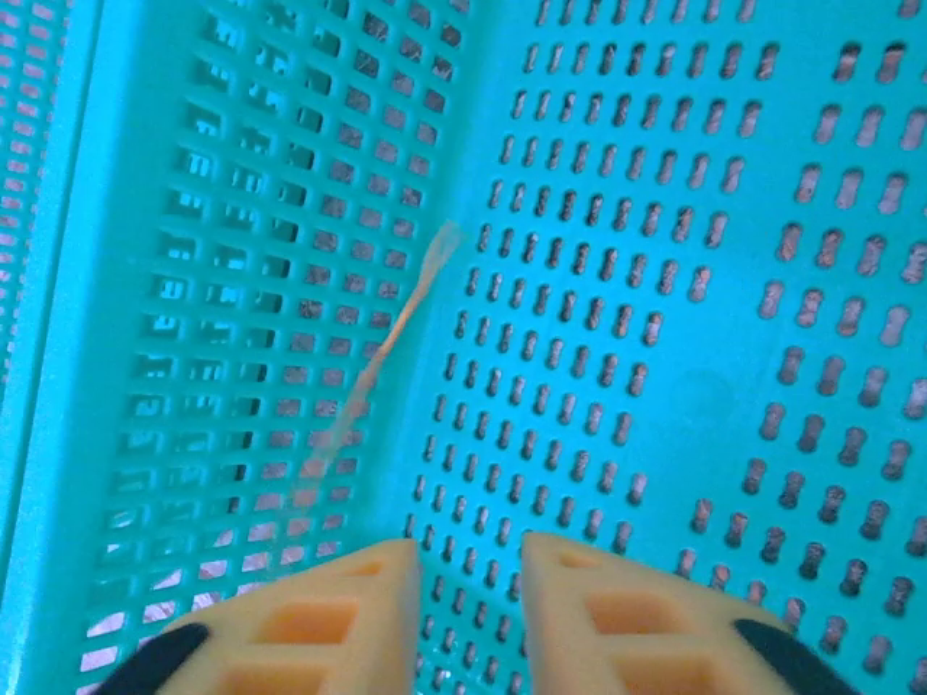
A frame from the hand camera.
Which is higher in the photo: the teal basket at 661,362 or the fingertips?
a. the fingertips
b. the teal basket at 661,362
b
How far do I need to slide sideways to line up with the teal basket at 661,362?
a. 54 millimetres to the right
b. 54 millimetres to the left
a
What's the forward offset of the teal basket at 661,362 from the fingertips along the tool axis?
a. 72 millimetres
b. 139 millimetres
a
